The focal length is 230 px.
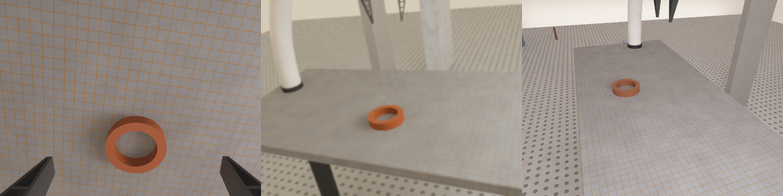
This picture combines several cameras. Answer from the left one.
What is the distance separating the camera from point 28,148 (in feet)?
1.421

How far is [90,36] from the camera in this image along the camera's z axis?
0.347 m

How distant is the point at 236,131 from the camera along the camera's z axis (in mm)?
406

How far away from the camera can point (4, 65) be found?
369 mm

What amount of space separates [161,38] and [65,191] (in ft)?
1.183

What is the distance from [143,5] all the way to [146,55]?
0.071 m

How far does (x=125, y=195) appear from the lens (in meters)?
0.476

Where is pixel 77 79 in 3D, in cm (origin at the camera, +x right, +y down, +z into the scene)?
(-8.6, -3.1, 37.5)

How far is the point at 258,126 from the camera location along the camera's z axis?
1.316 feet

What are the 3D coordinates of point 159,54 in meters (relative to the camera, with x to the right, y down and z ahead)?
(0.045, -0.068, 0.355)

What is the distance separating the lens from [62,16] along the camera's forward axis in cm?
33.7

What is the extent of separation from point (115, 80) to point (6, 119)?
20.7cm

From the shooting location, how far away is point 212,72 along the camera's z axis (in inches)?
14.36

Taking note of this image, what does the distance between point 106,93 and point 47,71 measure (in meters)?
0.101

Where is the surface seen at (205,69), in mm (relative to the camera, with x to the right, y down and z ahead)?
(119, -46, 363)

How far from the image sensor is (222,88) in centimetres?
37.5
